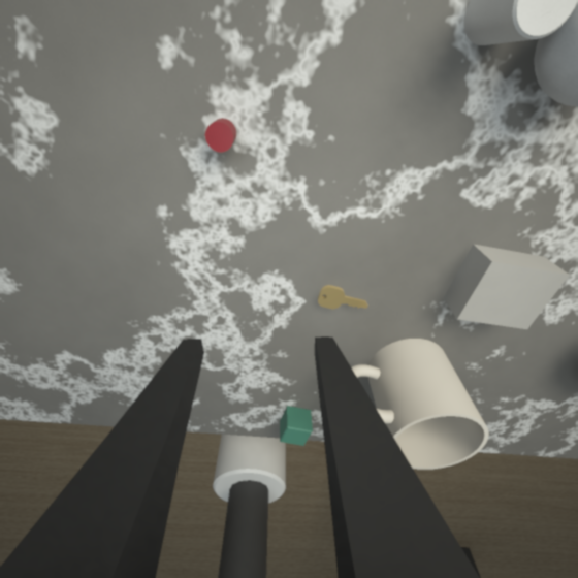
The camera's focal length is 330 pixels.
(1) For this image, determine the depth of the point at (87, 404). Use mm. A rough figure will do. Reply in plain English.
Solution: About 341 mm.
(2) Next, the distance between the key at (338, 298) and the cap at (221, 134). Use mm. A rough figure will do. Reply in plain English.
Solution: approx 148 mm
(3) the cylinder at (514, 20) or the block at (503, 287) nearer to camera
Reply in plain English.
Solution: The nearer one is the cylinder.
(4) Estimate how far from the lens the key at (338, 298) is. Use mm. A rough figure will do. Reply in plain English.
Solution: It's about 267 mm away.
